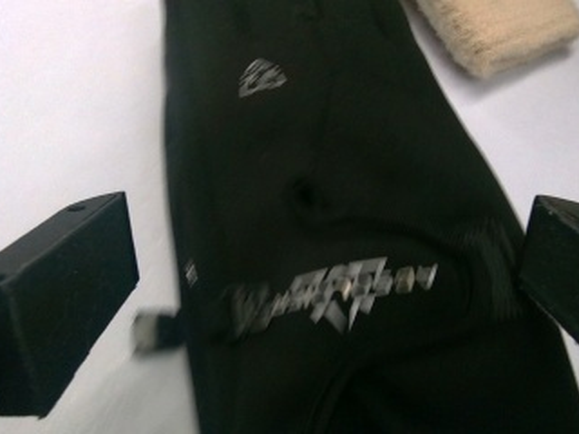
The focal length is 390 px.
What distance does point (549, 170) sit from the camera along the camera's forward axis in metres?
0.164

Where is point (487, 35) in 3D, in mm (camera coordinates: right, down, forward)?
(85, -78, 165)

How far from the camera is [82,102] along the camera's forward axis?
0.168 m

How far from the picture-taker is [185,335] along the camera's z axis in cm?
12.6

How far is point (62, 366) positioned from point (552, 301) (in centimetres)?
8.7

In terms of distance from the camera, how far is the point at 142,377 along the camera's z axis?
0.125m

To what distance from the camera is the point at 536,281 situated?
0.255 feet

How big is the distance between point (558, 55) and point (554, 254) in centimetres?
17.6

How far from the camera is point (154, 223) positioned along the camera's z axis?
0.474ft

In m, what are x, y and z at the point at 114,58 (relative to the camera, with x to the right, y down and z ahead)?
(-0.079, -0.071, 0.179)

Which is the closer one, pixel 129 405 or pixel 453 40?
pixel 129 405

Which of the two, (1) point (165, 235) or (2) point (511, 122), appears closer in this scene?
(1) point (165, 235)

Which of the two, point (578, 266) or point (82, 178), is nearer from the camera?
point (578, 266)

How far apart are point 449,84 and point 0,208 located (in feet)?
0.635

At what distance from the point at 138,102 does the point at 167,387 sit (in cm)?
11.5

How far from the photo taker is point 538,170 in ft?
0.538

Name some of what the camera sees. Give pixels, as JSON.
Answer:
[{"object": "black glove", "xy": [326, 163]}]

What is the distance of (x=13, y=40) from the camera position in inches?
7.05
